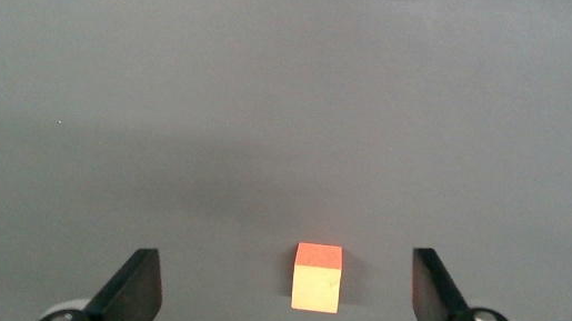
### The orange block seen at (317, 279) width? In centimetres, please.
6.2

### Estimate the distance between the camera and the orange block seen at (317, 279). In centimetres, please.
54.9

